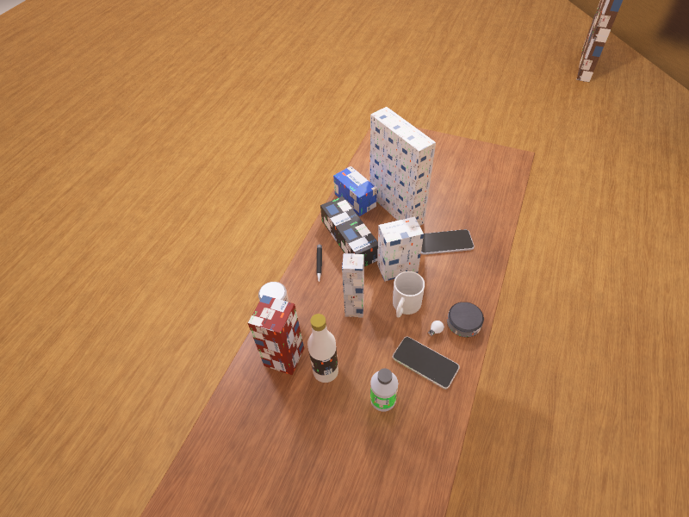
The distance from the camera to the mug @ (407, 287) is 123.6 centimetres.
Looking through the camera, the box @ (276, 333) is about 96.4 centimetres away.
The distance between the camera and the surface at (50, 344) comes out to 223.7 centimetres.
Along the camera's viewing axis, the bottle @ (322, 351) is 98.6 centimetres out.
